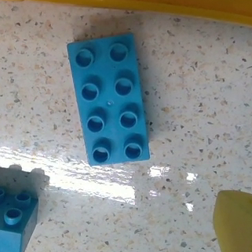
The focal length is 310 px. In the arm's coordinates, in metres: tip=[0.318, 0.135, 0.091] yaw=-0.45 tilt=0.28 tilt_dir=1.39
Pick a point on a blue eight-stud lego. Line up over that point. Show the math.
Blue eight-stud lego: pixel (109, 99)
Where the gripper would land: (110, 138)
Gap right in the image ≈ 0.000 m
Gap up in the image ≈ 0.020 m
Image right, in the arm's axes = (cos(yaw), sin(yaw)) = (cos(-0.45), sin(-0.45)) = (0.900, -0.435)
Image up, in the arm's axes = (-sin(yaw), cos(yaw)) = (0.435, 0.900)
Move = gap right * image right + gap up * image up = 0.000 * (0.900, -0.435) + 0.020 * (0.435, 0.900) = (0.009, 0.018) m
Target = tip + move = (0.318, 0.135) + (0.009, 0.018) = (0.327, 0.153) m
Distance to move = sqrt(0.009^2 + 0.018^2) = 0.02012 m
Lined up before moving (within 0.02 m)? 0.02012 >= 0.02, so no
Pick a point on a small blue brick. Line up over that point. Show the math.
Small blue brick: pixel (11, 221)
Where the gripper would land: (110, 138)
Gap right in the image ≈ -0.051 m
Gap up in the image ≈ -0.044 m
Image right, in the arm's axes = (cos(yaw), sin(yaw)) = (cos(-0.45), sin(-0.45)) = (0.900, -0.435)
Image up, in the arm's axes = (-sin(yaw), cos(yaw)) = (0.435, 0.900)
Move = gap right * image right + gap up * image up = -0.051 * (0.900, -0.435) + (-0.044) * (0.435, 0.900) = (-0.065, -0.017) m
Target = tip + move = (0.318, 0.135) + (-0.065, -0.017) = (0.253, 0.118) m
Distance to move = sqrt((-0.065)^2 + (-0.017)^2) = 0.067 m
Lined up before moving (within 0.02 m)? 0.067 >= 0.02, so no
